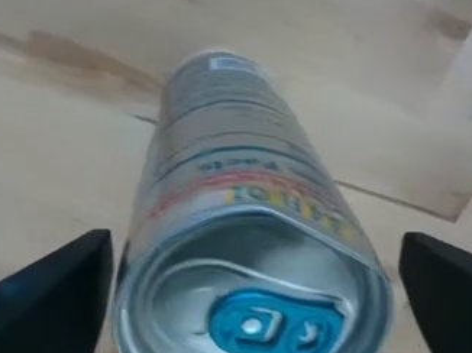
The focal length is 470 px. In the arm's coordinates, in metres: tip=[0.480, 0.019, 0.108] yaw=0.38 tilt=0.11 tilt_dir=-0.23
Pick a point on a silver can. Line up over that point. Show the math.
Silver can: at (251, 311)
Going straight down, the gripper lands at: (258, 250)
Offset right in the image: about -0.005 m
Offset up in the image: about 0.001 m
Image right, in the arm's axes = (cos(yaw), sin(yaw)) = (cos(0.38), sin(0.38)) = (0.929, 0.371)
Image up, in the arm's axes = (-sin(yaw), cos(yaw)) = (-0.371, 0.929)
Move = offset right * image right + offset up * image up = -0.005 * (0.929, 0.371) + 0.001 * (-0.371, 0.929) = (-0.005, -0.001) m
Goal = tip + move = (0.480, 0.019) + (-0.005, -0.001) = (0.475, 0.018) m
Length of the move = sqrt((-0.005)^2 + (-0.001)^2) = 0.005 m
Lined up already (within 0.02 m)? 0.005 < 0.02, so yes
